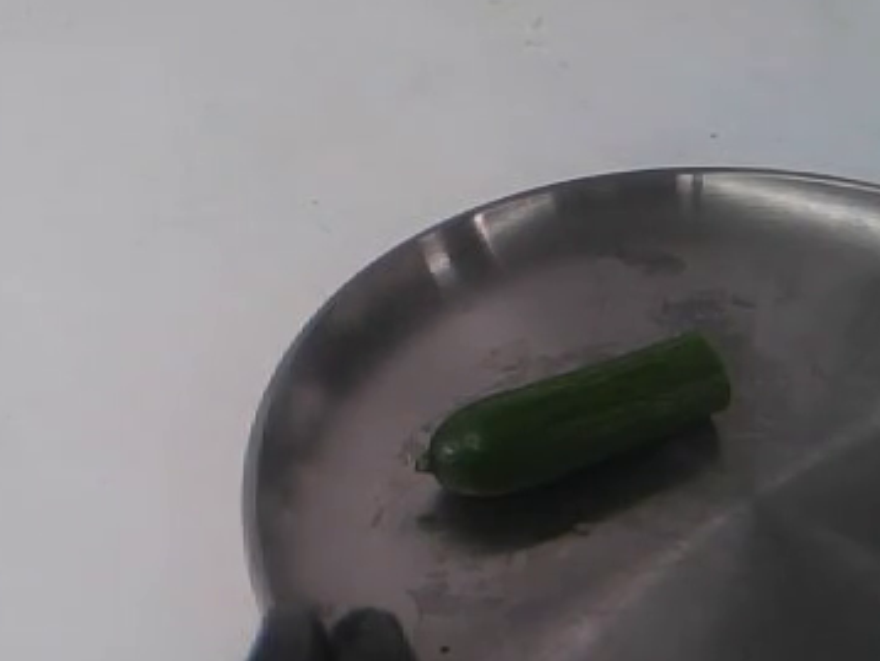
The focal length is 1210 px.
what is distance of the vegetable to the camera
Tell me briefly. Around 30.6 cm.
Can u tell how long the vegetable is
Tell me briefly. Best guess, 8.6 cm.
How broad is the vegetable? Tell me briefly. I'd say 2.5 cm.
